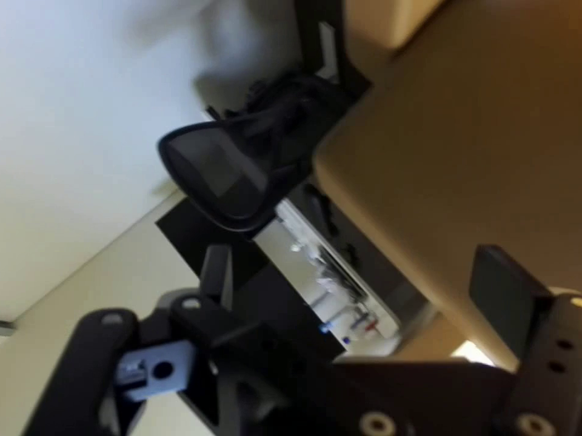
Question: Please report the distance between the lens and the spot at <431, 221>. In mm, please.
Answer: 516 mm

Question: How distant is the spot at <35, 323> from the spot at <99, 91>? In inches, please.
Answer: 61.4 in

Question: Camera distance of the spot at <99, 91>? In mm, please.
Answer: 1761 mm

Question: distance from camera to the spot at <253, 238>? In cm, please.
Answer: 237.3 cm

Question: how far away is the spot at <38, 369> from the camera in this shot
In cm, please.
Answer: 244.3 cm

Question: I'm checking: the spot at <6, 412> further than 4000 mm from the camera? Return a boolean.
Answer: False

